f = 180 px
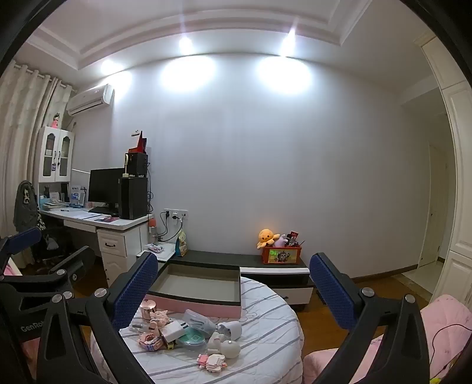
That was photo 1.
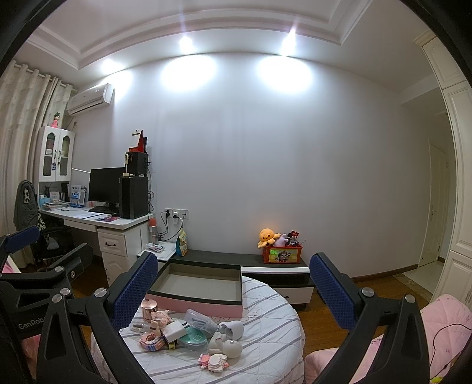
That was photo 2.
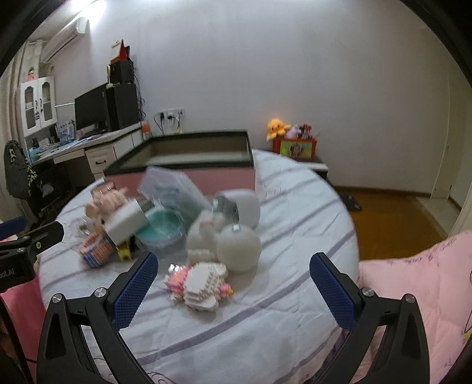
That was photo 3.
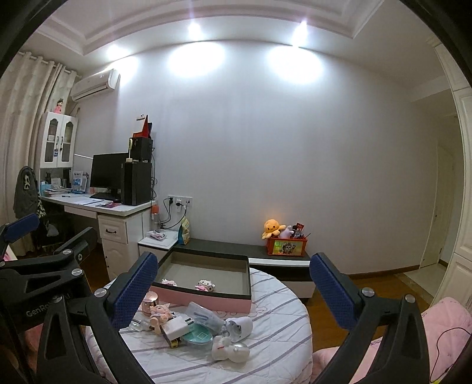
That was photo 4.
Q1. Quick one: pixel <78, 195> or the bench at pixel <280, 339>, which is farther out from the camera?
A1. Pixel <78, 195>

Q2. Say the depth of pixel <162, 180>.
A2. 1.64m

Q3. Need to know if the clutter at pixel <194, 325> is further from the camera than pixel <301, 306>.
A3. No

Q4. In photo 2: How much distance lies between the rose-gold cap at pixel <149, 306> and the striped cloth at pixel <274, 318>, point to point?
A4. 0.33m

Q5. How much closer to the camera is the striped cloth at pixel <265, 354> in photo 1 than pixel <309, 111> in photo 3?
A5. 0.98m

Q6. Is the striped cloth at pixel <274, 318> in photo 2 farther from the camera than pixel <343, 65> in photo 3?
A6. No

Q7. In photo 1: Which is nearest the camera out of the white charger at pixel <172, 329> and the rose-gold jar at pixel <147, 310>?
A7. The white charger

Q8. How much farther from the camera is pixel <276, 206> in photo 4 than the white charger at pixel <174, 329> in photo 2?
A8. 1.30m

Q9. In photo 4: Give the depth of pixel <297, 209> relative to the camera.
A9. 1.60m

